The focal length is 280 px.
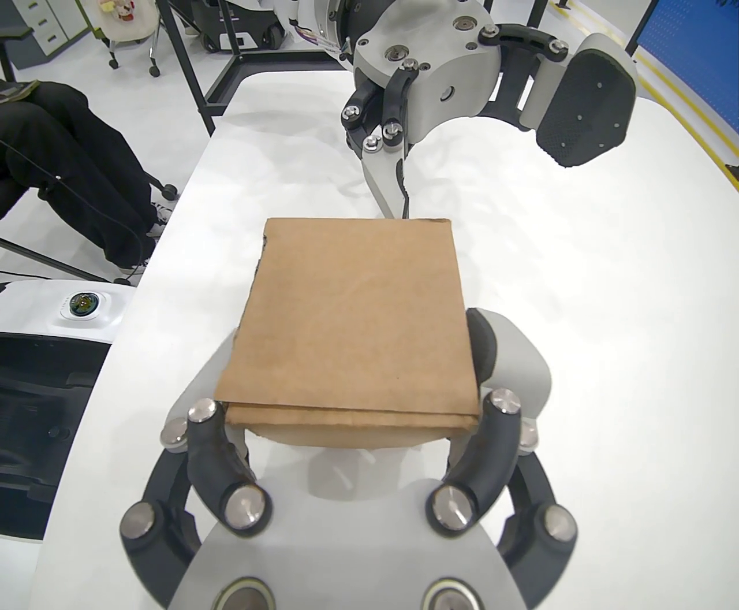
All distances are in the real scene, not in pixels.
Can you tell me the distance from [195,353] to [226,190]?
0.509ft

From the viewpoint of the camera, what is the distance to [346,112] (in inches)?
5.52

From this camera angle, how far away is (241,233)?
0.232 meters

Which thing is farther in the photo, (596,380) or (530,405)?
(596,380)

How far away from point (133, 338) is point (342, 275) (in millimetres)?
169

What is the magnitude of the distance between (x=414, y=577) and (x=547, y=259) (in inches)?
9.45

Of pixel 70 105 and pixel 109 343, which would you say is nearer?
pixel 109 343

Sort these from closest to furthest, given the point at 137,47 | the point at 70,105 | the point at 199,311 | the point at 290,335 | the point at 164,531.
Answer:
1. the point at 164,531
2. the point at 290,335
3. the point at 199,311
4. the point at 70,105
5. the point at 137,47

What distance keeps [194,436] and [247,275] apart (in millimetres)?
153

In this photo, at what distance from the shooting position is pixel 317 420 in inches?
3.32

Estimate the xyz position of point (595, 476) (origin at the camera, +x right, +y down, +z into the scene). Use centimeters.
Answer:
(13.8, 9.8, 14.7)

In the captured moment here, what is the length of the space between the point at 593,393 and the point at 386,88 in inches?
8.44

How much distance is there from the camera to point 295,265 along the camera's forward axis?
11.4 centimetres

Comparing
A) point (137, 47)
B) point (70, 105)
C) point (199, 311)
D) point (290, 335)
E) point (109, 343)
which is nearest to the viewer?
point (290, 335)

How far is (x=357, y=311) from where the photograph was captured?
0.334 feet

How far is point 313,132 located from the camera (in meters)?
0.297

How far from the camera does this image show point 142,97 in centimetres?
142.8

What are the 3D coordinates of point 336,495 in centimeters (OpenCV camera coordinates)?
(-0.9, 10.3, 14.8)

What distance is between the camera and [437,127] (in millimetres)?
303

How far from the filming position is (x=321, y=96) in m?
0.332

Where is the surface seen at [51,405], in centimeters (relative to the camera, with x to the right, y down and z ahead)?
(-54.4, 18.4, 47.7)

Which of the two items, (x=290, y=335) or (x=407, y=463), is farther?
(x=407, y=463)
